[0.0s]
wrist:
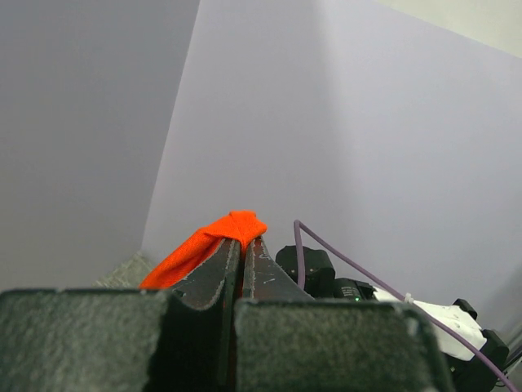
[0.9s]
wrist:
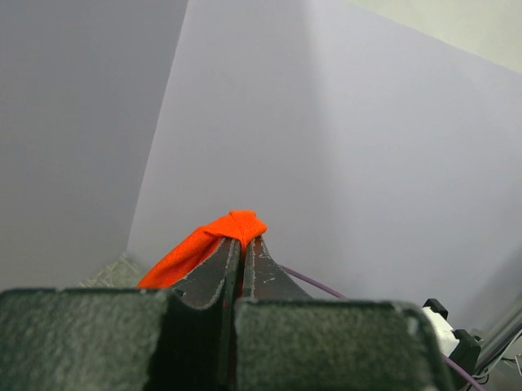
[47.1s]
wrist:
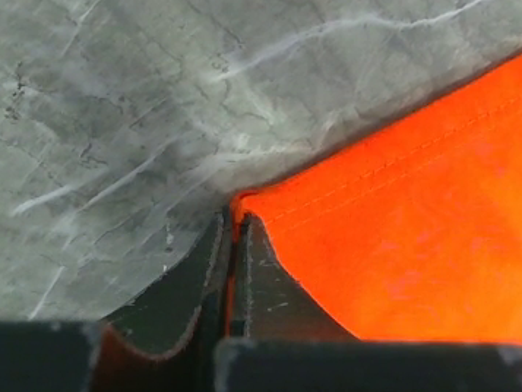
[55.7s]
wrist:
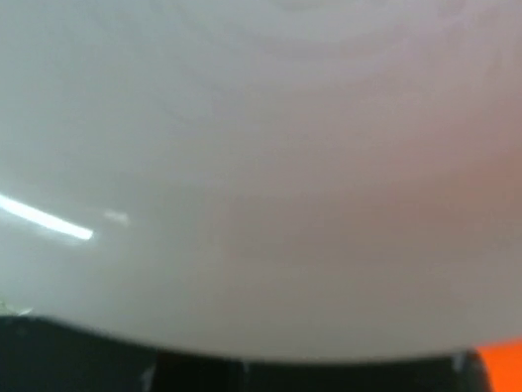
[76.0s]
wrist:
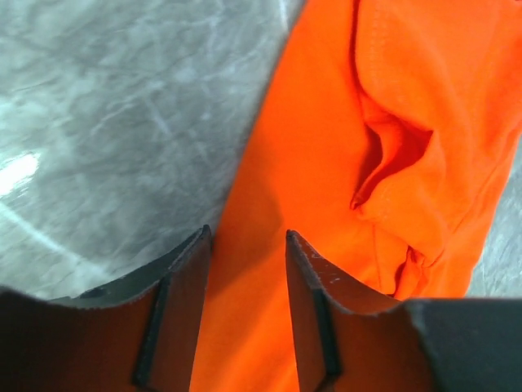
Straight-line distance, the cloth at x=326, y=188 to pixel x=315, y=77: 58 mm.
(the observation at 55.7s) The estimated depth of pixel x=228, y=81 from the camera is 136 mm.
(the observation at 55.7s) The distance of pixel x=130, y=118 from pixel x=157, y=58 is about 25 mm.
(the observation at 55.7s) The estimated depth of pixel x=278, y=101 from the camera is 137 mm.
